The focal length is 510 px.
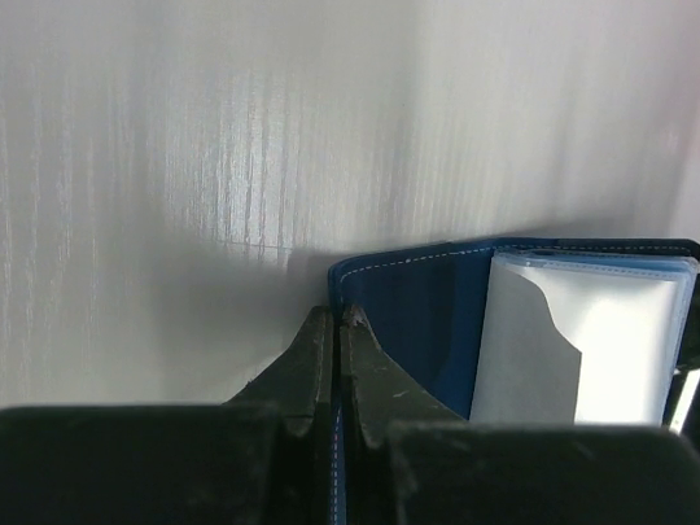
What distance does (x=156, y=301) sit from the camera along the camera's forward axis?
0.402 feet

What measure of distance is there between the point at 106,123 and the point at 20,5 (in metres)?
0.026

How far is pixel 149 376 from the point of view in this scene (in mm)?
127

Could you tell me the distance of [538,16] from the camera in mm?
162

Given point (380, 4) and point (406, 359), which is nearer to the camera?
point (380, 4)

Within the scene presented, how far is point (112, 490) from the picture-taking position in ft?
0.101

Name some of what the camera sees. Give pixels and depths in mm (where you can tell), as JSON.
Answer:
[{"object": "clear pockets", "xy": [589, 351]}, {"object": "pinched cover", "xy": [427, 313], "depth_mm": 168}]

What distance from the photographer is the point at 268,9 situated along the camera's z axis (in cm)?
11.7

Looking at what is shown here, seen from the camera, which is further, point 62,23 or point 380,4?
point 380,4

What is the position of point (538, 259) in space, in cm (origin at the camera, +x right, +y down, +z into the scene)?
(6.1, -0.1, 16.6)

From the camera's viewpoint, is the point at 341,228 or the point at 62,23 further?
the point at 341,228

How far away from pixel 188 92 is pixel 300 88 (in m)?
0.028

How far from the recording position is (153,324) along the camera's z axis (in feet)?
0.406

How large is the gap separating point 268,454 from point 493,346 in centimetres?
15.8

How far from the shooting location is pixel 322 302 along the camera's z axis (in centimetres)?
14.9

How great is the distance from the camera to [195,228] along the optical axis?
0.402 feet

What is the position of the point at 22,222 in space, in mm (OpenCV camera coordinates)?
(-68, -8, 103)

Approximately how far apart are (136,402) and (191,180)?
2.28 inches
